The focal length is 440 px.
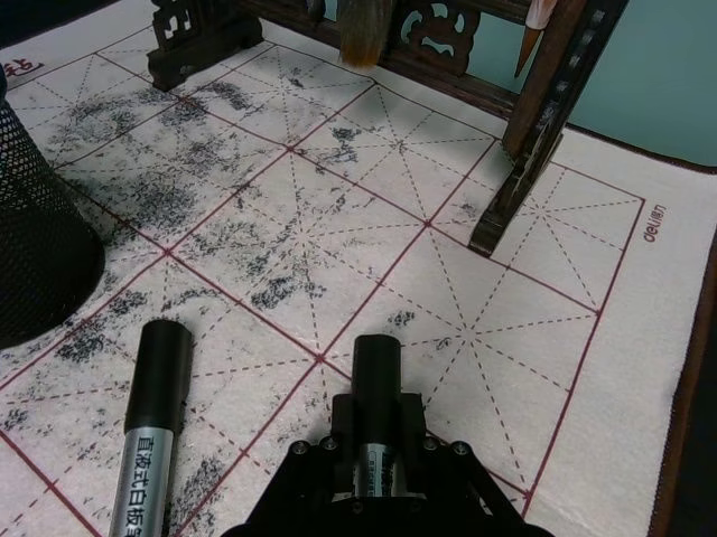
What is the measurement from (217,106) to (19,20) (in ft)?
0.68

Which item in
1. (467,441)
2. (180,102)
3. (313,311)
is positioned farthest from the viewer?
(180,102)

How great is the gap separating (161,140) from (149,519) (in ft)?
0.72

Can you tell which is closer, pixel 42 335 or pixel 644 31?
pixel 42 335

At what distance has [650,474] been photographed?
173mm

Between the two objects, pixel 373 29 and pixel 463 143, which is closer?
pixel 373 29

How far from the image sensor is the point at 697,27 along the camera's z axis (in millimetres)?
248

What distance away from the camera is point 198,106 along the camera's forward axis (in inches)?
11.88

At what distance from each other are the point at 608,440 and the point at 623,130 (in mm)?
222

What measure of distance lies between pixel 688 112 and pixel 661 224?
82 millimetres

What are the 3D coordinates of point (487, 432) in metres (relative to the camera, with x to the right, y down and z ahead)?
(0.054, 0.068, 0.181)

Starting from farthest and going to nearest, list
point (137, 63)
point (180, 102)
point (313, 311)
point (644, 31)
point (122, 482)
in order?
1. point (137, 63)
2. point (180, 102)
3. point (644, 31)
4. point (313, 311)
5. point (122, 482)

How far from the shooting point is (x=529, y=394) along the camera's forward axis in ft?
0.63

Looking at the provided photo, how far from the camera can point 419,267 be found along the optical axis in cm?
22.9

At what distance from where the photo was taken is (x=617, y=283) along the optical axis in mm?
229

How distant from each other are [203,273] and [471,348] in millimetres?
135

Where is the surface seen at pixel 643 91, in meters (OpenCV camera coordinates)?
(0.186, -0.115, 0.282)

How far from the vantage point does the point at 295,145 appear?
281mm

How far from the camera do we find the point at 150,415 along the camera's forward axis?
6.42 inches

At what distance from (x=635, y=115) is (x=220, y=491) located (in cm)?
32.9

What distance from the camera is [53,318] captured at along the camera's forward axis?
0.647 ft

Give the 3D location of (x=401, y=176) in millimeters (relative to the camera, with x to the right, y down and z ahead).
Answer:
(28, -57, 270)

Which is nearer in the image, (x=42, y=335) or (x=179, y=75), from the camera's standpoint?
(x=42, y=335)
